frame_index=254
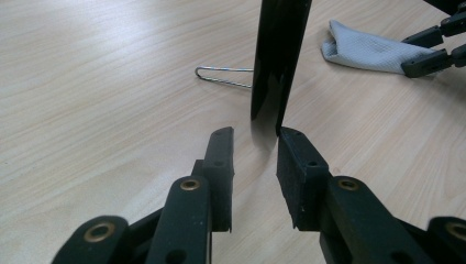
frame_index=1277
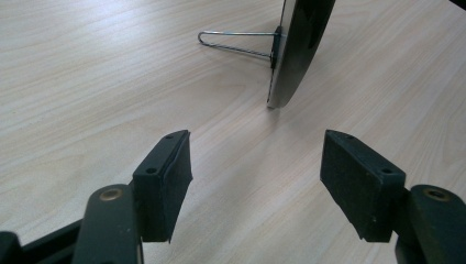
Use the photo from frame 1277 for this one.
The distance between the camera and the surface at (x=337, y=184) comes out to 7.9 cm.
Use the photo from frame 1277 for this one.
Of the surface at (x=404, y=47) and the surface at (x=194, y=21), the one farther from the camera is the surface at (x=404, y=47).
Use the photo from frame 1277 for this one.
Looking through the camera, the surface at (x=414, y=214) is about 5.2 cm away.
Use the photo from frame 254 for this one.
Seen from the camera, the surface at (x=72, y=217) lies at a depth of 15.0 cm.
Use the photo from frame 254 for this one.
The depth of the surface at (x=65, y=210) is 15.1 cm.
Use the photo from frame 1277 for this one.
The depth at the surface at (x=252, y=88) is 21.0 cm.
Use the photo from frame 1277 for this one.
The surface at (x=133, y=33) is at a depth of 21.4 cm.
